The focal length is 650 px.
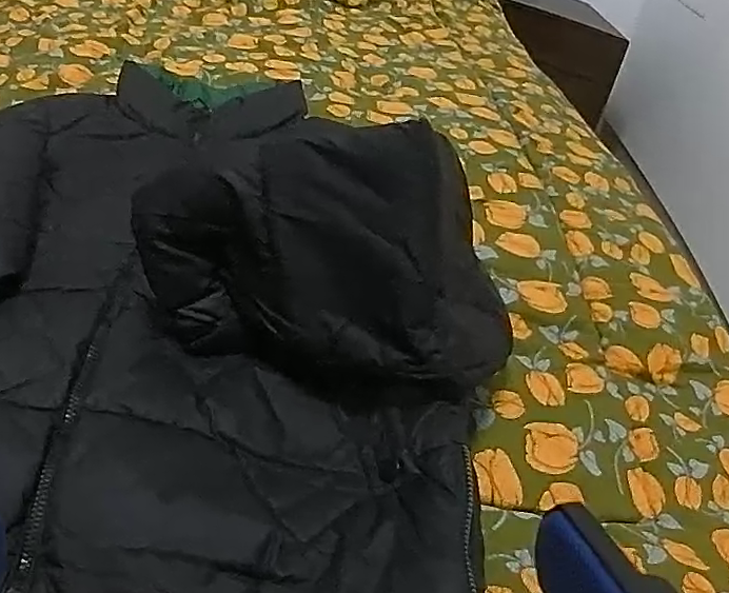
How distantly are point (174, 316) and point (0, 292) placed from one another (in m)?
0.14

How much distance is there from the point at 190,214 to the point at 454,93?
2.146ft

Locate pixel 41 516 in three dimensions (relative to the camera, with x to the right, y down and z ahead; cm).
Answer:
(-16.9, 11.8, 30.0)

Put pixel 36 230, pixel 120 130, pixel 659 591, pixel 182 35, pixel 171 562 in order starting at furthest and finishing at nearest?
pixel 182 35, pixel 120 130, pixel 36 230, pixel 171 562, pixel 659 591

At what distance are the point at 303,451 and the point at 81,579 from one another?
15.8 cm

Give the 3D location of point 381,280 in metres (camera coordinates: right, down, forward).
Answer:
(0.010, -0.009, 0.388)

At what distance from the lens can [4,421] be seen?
335 mm

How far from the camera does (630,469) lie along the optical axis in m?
0.48

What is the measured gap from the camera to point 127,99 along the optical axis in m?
0.67

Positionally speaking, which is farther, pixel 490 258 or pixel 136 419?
pixel 490 258

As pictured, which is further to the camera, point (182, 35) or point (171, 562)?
point (182, 35)

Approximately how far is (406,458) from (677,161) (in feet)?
5.82

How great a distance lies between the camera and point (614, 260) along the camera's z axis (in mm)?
673

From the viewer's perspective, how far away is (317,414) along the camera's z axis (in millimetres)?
413

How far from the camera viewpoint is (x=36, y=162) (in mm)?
514

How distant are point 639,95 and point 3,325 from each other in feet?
7.09

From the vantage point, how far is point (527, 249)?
2.180 ft

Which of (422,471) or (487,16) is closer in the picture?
(422,471)

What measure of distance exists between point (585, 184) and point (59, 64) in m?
0.71

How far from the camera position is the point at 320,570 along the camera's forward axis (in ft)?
1.07

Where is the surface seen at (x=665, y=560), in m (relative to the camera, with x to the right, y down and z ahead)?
(0.216, 0.179, 0.393)

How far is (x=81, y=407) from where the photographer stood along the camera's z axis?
0.36 metres

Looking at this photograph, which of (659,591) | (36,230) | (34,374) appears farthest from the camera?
(36,230)
